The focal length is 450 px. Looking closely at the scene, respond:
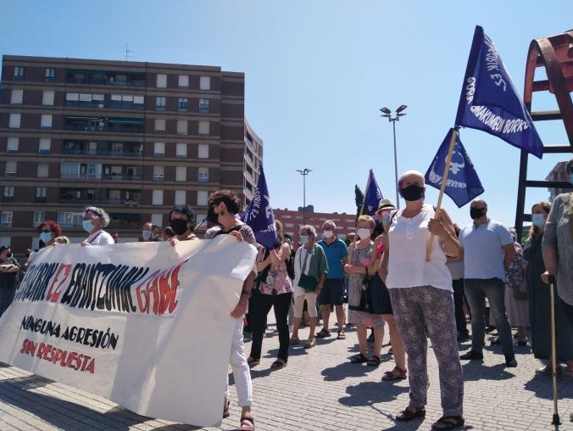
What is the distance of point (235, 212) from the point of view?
411 centimetres

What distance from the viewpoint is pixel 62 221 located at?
54.3m

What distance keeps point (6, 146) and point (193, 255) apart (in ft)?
200

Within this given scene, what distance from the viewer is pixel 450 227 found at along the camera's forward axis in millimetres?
3715

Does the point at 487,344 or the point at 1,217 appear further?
the point at 1,217

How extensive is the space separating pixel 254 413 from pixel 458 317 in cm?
509

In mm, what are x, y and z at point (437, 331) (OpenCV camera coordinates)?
(1248, 955, 3702)

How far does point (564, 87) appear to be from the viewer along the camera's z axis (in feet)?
27.3

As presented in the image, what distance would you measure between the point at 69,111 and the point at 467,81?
60.1 meters

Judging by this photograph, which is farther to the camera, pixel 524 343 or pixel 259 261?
pixel 524 343

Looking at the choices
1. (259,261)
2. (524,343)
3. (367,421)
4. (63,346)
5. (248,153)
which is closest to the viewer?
(367,421)

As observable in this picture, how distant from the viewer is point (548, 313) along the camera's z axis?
5340 mm

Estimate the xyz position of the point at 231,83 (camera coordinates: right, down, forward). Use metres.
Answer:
(-7.44, -17.92, 61.13)

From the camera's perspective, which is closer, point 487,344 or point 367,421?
point 367,421

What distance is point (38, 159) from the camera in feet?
180

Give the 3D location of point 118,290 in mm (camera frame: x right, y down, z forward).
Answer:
(-1722, 768, 4591)

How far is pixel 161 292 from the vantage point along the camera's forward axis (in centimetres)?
411

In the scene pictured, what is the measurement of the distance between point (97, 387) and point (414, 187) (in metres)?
3.45

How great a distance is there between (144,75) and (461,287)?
58.2m

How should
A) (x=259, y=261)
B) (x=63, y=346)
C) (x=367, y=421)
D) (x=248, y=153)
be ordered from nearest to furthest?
(x=367, y=421)
(x=63, y=346)
(x=259, y=261)
(x=248, y=153)

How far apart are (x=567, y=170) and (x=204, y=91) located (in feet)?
191

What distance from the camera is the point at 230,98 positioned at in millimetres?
60873

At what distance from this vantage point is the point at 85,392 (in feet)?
15.7
